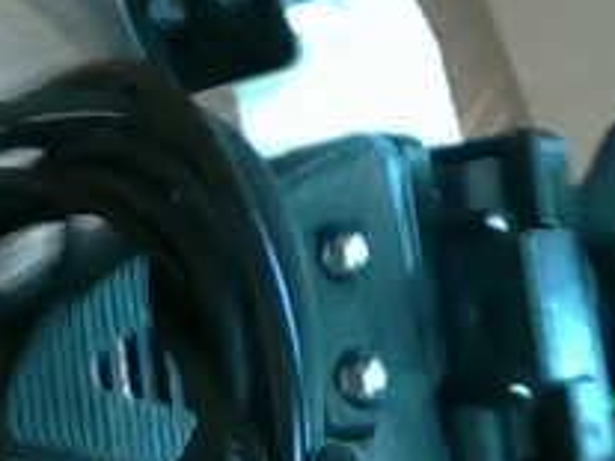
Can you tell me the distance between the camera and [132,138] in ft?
0.412

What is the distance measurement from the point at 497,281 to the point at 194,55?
0.219 ft

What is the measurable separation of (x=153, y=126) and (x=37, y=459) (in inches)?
1.92

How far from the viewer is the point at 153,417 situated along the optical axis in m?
0.142

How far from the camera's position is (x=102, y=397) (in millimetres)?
138

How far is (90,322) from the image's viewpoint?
0.136 metres

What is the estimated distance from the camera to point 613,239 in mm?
197

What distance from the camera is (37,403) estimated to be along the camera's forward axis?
133 mm

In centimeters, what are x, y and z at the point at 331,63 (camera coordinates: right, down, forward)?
(0.4, -3.0, 17.4)

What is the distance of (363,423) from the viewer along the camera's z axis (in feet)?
0.516

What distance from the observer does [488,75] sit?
0.783m

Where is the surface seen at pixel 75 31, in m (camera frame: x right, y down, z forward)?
(-0.100, -0.086, 0.406)

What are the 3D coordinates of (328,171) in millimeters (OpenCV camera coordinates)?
(3, -10, 159)

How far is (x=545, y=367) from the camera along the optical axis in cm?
16.6
